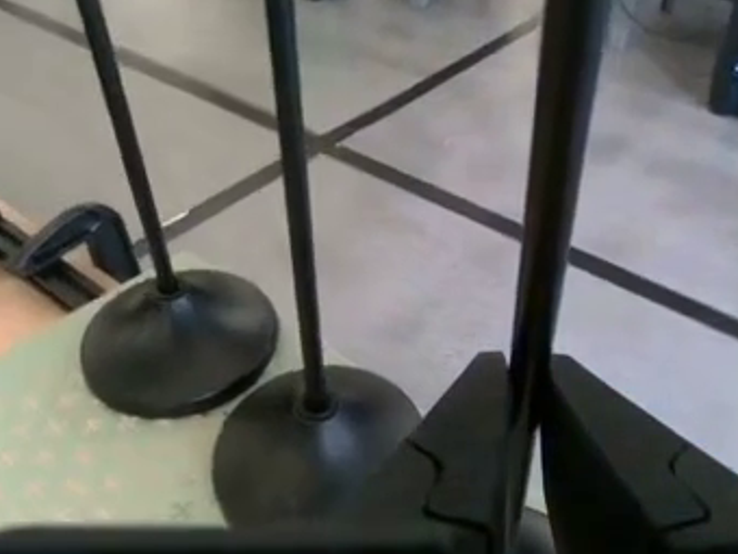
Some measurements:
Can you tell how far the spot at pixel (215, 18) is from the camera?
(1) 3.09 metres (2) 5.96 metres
1
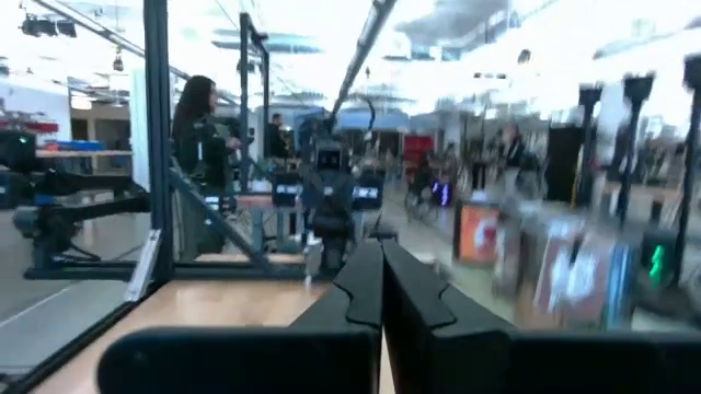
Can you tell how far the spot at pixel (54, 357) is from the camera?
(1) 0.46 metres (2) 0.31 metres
1
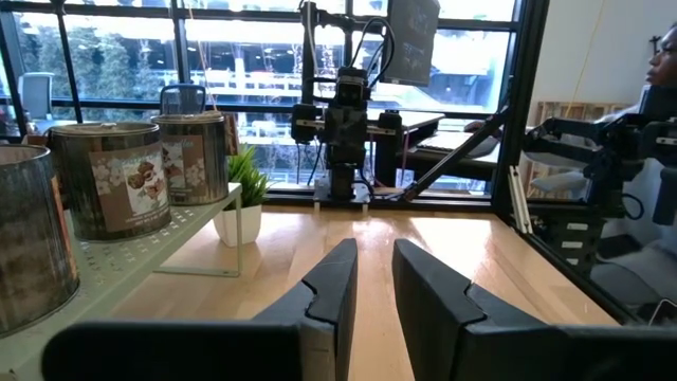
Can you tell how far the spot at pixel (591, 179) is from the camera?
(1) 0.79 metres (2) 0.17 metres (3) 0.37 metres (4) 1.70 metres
1
